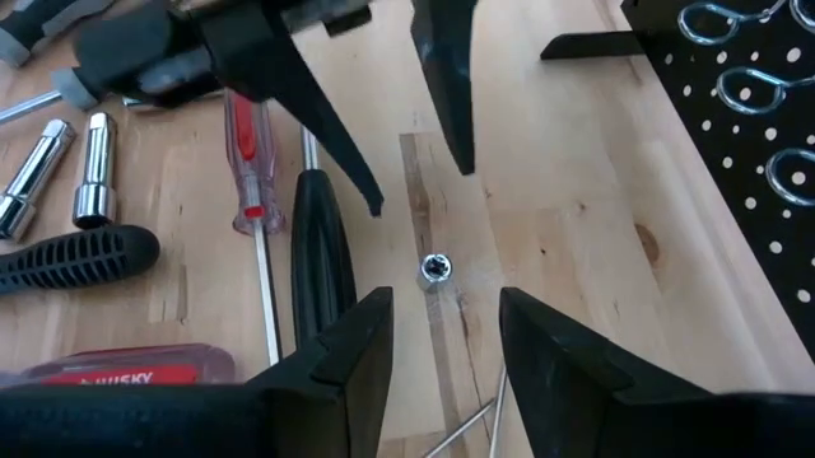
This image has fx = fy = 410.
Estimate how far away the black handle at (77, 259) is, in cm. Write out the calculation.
True span ≈ 2.4 cm
Opposite edges: (73, 233), (83, 286)
Span in pixels = √((83 − 73)² + (286 − 233)²) = 54 px
Depth = focal length × true span ÷ span in pixels = 410 × 2.4 ÷ 54 = 18.2 cm
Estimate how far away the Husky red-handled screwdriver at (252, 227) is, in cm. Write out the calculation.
True span ≈ 2.1 cm
Opposite edges: (236, 229), (280, 225)
Span in pixels = √((280 − 236)² + (229 − 225)²) = 44 px
Depth = focal length × true span ÷ span in pixels = 410 × 2.1 ÷ 44 = 19.6 cm
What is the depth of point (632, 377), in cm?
6.2
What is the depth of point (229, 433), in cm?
3.6
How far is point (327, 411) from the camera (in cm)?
4.9
